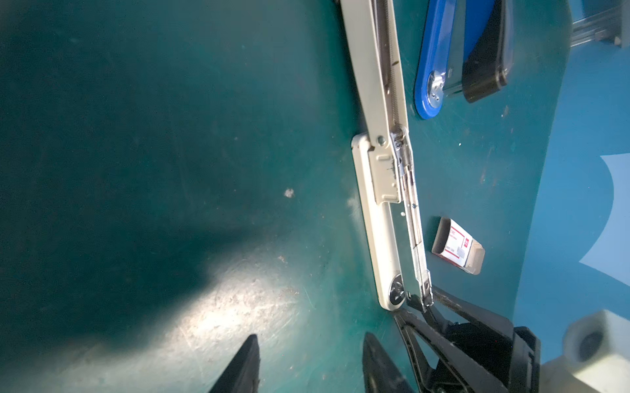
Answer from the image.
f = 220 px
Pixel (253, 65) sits 0.11 metres from the camera.
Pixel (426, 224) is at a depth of 0.23 metres.
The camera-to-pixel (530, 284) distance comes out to 0.49 metres.
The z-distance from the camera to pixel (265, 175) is 0.13 metres.
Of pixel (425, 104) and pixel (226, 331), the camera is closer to pixel (226, 331).
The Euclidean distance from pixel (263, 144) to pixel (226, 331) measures 0.10 metres.
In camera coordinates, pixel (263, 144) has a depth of 0.12 metres.
